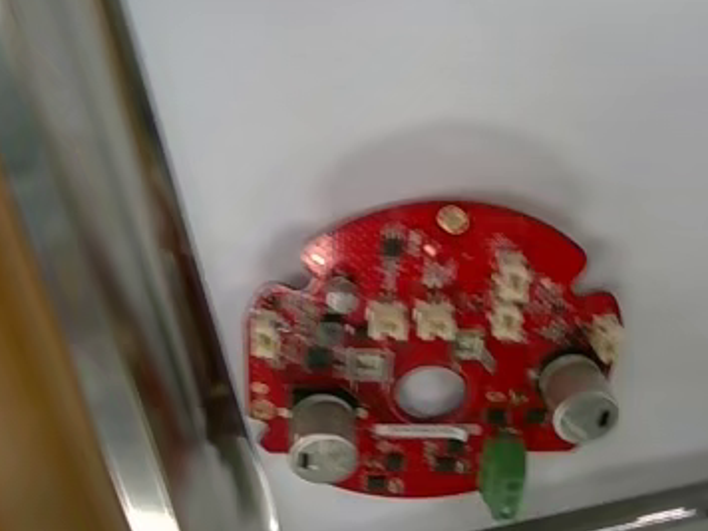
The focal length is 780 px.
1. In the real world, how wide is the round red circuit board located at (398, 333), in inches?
about 3.4 in
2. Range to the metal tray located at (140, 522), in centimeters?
about 17.7 cm
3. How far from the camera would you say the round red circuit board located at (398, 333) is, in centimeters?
about 18.2 cm
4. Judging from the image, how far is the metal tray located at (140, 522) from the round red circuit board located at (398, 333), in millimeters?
about 73 mm
